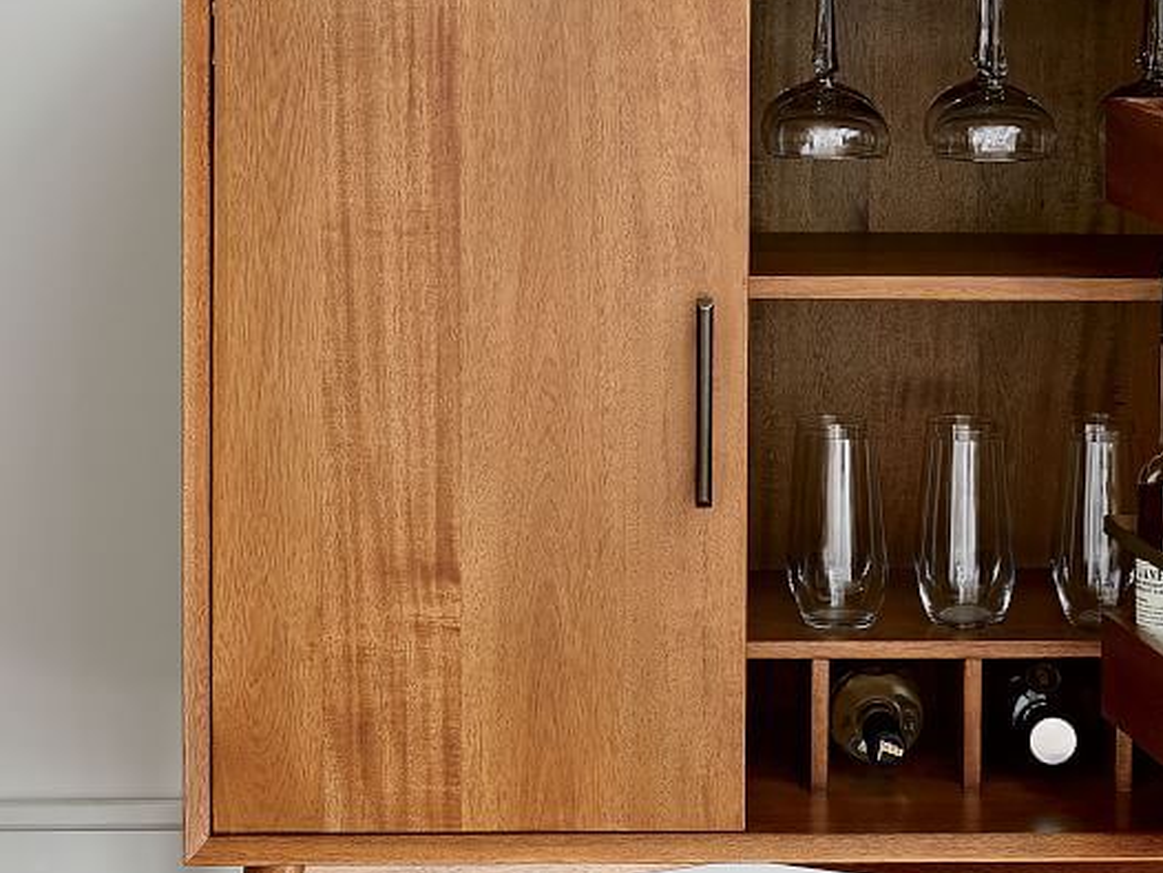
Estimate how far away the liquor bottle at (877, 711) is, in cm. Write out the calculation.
Opposite edges: (877, 669), (877, 765)
Actual size ~ 9.6 cm
Size in the image = 765 - 669 = 96 px
Focal length ~ 2400 px
Distance = focal length * actual size / size in the image = 2400 * 9.6 / 96 = 240.0 cm
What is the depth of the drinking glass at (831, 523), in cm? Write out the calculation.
Opposite edges: (837, 415), (837, 632)
Actual size ~ 21.4 cm
Size in the image = 632 - 415 = 217 px
Distance = focal length * actual size / size in the image = 2400 * 21.4 / 217 = 236.7 cm
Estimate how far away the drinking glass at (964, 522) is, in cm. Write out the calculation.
Opposite edges: (965, 414), (964, 629)
Actual size ~ 21.3 cm
Size in the image = sqrt((965 - 964)**2 + (629 - 414)**2) = 215 px
Distance = focal length * actual size / size in the image = 2400 * 21.3 / 215 = 237.8 cm
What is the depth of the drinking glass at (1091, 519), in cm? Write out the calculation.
Opposite edges: (1091, 414), (1091, 626)
Actual size ~ 20.8 cm
Size in the image = 626 - 414 = 212 px
Distance = focal length * actual size / size in the image = 2400 * 20.8 / 212 = 235.5 cm
